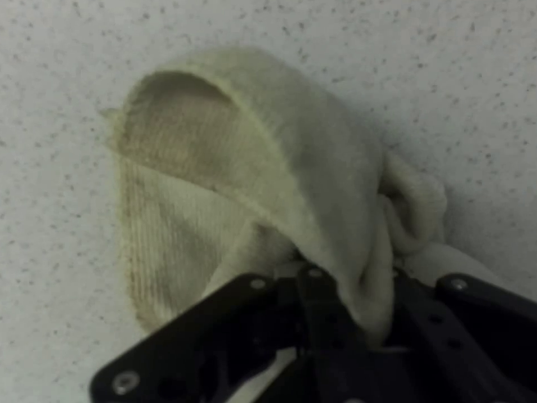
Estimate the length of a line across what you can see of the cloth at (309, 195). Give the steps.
Physical span ≈ 12.9 cm
Opposite edges: (120, 215), (439, 182)
Span in pixels = √((439 − 120)² + (215 − 182)²) = 321 px
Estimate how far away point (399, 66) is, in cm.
15.5
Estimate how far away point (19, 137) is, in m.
0.160
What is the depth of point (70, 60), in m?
0.152
